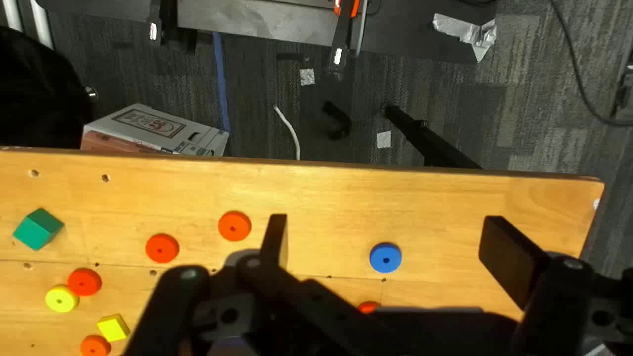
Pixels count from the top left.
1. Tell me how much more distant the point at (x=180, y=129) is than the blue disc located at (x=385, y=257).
Depth difference is 0.712 meters.
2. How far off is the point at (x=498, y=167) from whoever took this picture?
Its depth is about 1.315 meters.
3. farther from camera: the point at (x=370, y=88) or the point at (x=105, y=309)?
The point at (x=370, y=88) is more distant.
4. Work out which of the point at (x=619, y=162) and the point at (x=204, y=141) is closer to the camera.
The closer one is the point at (x=204, y=141).
